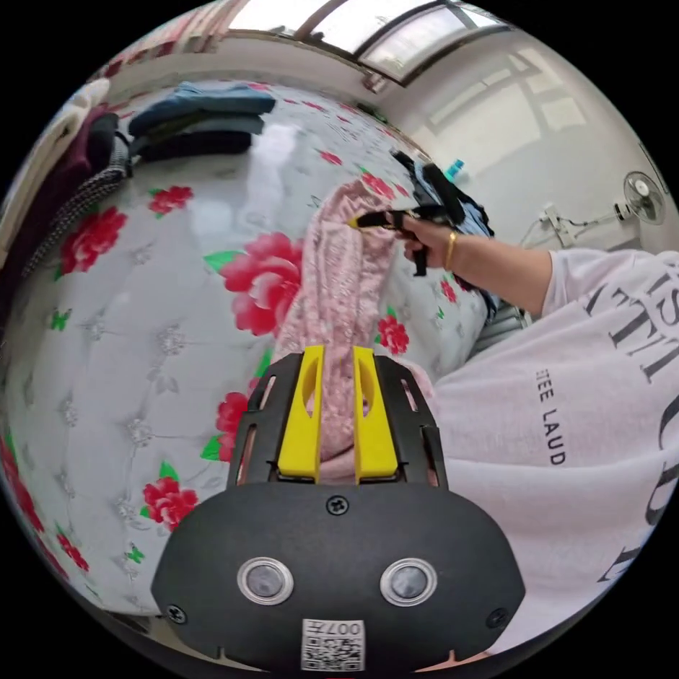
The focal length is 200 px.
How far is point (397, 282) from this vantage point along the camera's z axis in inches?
16.10

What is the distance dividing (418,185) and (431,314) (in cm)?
68.9

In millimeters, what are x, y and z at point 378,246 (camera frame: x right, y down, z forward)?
(78, -189, 383)

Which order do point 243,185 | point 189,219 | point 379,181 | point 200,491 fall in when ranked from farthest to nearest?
point 379,181 > point 243,185 > point 189,219 > point 200,491

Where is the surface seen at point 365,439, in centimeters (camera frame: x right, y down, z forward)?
(1.0, 3.7, 6.9)

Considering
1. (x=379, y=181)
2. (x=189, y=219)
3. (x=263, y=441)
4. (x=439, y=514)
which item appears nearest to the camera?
(x=439, y=514)

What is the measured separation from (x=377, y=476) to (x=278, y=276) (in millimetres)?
275

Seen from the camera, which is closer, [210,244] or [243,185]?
[210,244]

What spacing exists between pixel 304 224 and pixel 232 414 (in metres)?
0.32

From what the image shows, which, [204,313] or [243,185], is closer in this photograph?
[204,313]

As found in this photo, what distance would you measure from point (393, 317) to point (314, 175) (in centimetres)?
38.5

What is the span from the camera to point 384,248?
0.39 meters

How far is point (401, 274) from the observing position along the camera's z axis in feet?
1.39

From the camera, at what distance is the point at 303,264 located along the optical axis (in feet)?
0.98

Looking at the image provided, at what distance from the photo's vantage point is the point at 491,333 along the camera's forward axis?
1392 mm

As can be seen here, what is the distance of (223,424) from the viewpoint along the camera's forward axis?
7.62 inches

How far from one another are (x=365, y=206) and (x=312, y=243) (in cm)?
22.2

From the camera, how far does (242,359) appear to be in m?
0.22

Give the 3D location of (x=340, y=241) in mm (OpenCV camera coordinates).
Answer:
(1, -175, 338)

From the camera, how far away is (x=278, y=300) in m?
0.27

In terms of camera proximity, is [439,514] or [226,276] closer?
[439,514]

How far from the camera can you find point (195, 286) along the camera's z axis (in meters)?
0.21

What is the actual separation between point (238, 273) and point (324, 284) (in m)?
0.12
